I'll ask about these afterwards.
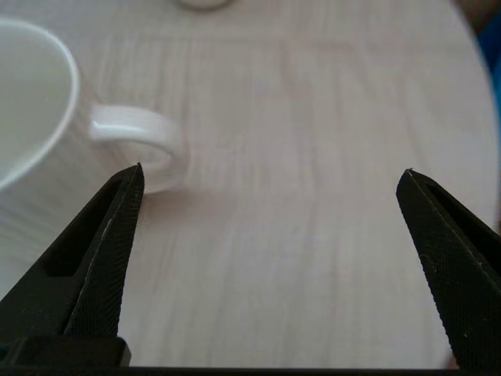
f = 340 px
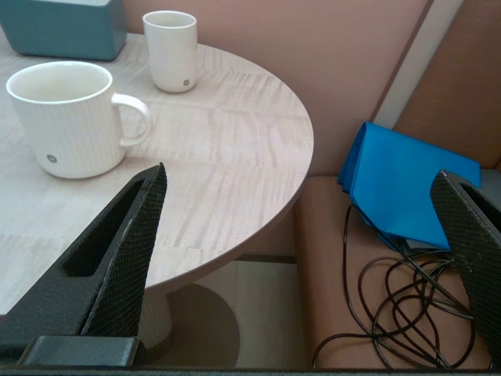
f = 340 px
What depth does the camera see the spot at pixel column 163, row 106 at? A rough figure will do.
20 in
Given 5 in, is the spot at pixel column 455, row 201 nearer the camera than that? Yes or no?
yes
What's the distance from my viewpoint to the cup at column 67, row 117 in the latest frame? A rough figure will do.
13 in
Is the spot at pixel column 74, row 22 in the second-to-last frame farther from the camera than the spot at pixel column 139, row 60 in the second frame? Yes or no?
no
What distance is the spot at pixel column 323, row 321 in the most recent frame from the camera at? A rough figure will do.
23 in
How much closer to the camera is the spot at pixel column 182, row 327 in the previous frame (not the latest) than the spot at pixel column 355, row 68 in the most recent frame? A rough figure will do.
21 in
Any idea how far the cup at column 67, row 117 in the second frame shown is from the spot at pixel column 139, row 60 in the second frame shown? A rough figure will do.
12 in
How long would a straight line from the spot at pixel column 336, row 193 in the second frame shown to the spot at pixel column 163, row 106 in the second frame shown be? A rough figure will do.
18 in
